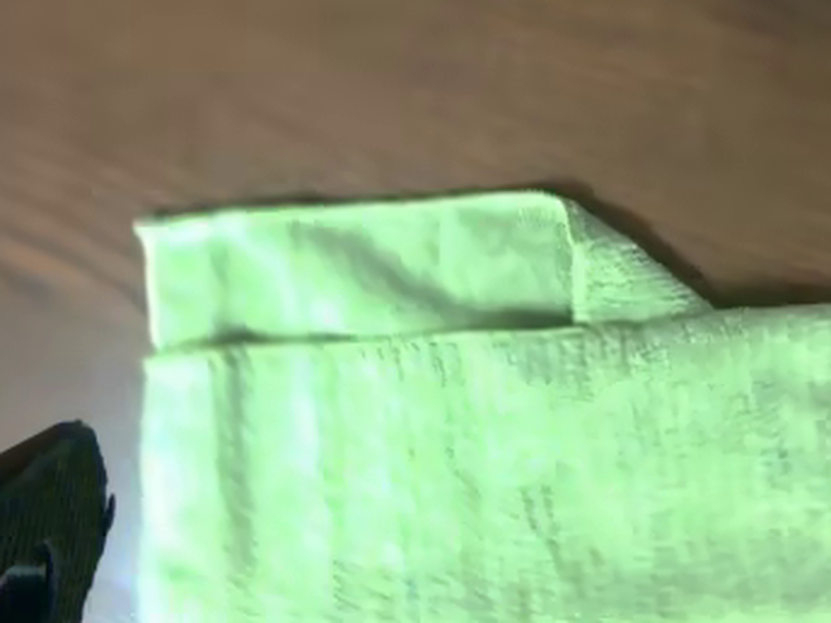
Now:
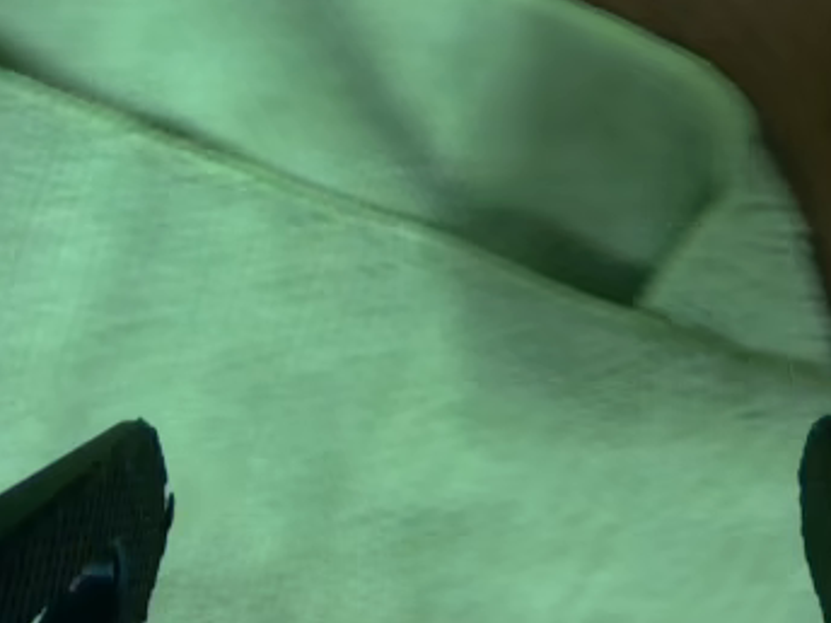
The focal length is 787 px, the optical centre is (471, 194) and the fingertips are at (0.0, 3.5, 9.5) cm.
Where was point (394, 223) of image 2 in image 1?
[430, 336]
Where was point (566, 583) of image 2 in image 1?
[623, 498]
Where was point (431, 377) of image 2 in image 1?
[487, 406]
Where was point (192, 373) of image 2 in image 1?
[376, 453]
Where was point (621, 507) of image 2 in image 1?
[618, 437]
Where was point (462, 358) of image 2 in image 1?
[497, 388]
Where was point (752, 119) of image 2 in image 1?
[576, 204]
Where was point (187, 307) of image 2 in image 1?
[360, 420]
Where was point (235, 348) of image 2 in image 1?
[390, 431]
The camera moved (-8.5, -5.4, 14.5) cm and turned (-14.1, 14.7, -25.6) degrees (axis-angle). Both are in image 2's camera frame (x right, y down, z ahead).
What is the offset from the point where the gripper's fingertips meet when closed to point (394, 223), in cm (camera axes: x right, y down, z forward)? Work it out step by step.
Same point in image 1: (430, 336)
Lens distortion: small
Without the rotation = (430, 336) rotated by (14.1, -14.7, 25.6) degrees = (210, 69)
Shift in x = 210 - 394 = -184 px
Pixels from centre = 210 - 471 = -261 px
Depth = (focal length * move right - pixels from centre * move ahead) / shift = (787 * (-8.5) - (-261) * 14.5) / (-184) = (-6689.5 - (-3784.5)) / (-184) = -2905 / (-184) = 15.8 cm
Right of the camera = (x - centre x) * depth / focal length = (394 - 471) * 15.8 / 787 = -1.5 cm
Down from the camera = (y - centre y) * depth / focal length = (223 - 194) * 15.8 / 787 = 0.6 cm
From the fingertips = (right, down, depth) - fingertips = (-1.5, 0.6, 15.8) - (0.0, 3.5, 9.5) = (-1.5, -2.9, 6.3) cm
Between the fingers? no
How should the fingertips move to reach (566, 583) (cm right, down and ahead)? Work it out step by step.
Same point in image 1: (623, 498)
Lens distortion: small
Without the rotation = (623, 498) rotated by (14.1, -14.7, 25.6) degrees = (326, 286)
Shift in y = 286 - 583 = -297 px
Pixels from centre = 286 - 194 = 92 px
Depth = (focal length * move down - pixels from centre * move ahead) / shift = (787 * (-5.4) - 92 * 14.5) / (-297) = (-4249.8 - 1334) / (-297) = -5583.8 / (-297) = 18.8 cm
Right of the camera = (x - centre x) * depth / focal length = (566 - 471) * 18.8 / 787 = 2.3 cm
Down from the camera = (y - centre y) * depth / focal length = (583 - 194) * 18.8 / 787 = 9.3 cm
From the fingertips = (right, down, depth) - fingertips = (2.3, 9.3, 18.8) - (0.0, 3.5, 9.5) = (2.3, 5.8, 9.3) cm
Between the fingers? no
